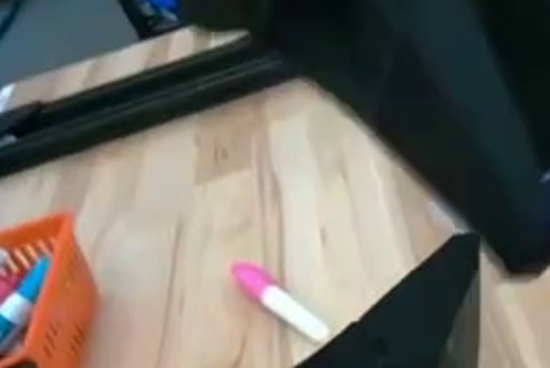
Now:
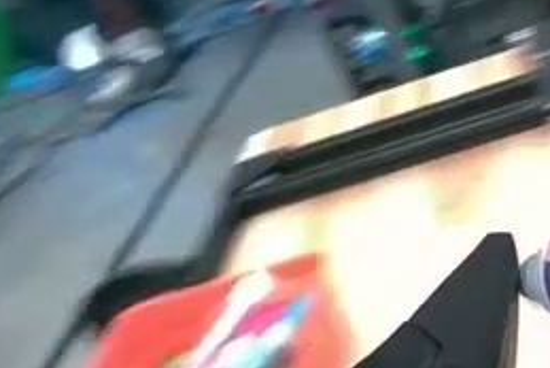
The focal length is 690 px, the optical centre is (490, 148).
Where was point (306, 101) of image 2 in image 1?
[89, 52]
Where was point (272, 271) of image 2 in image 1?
[8, 237]
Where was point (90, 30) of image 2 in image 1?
out of view
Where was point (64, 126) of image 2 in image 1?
out of view
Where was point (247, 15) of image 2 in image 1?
out of view
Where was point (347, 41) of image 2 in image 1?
out of view
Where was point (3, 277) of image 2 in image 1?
out of view
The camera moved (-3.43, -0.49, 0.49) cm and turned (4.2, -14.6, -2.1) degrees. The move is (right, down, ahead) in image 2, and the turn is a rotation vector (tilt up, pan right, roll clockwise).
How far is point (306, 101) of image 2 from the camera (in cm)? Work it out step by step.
Same point in image 1: (89, 52)
Lens distortion: small
Without the rotation = (89, 52) rotated by (-4.2, 14.6, 2.1) degrees = (302, 100)
Parallax in x = 302 - 306 = -4 px, too small to triangulate
Estimated depth ≈ 326.7 cm
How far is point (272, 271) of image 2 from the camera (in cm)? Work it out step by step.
Same point in image 1: (8, 237)
Lens distortion: too large to triangulate
Estimated depth ≈ 44.3 cm
